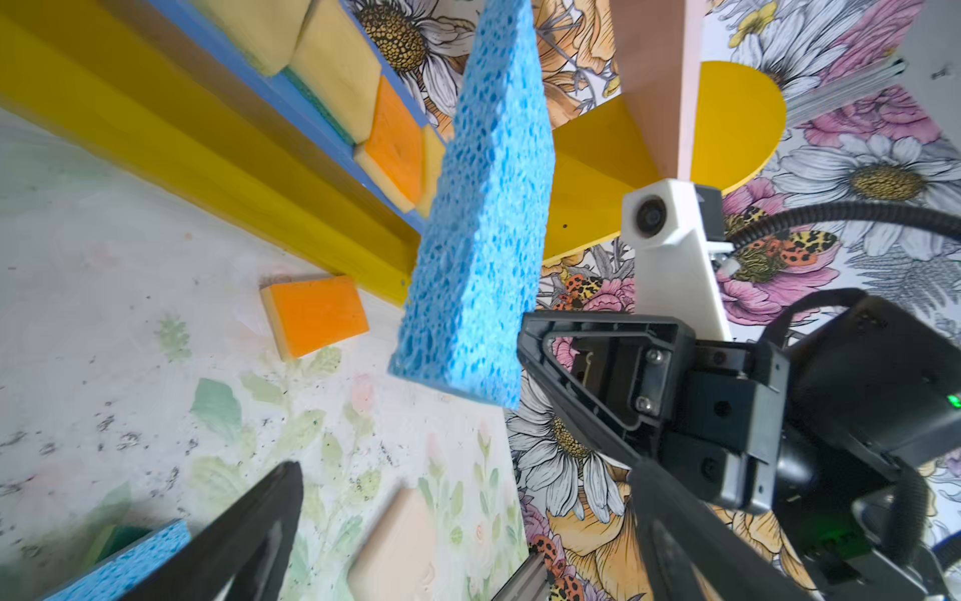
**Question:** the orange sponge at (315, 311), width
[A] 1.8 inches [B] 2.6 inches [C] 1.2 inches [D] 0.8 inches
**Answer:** B

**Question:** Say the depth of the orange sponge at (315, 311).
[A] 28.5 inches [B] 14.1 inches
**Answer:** B

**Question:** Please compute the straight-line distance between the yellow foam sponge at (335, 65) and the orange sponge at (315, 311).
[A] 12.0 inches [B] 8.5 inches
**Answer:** B

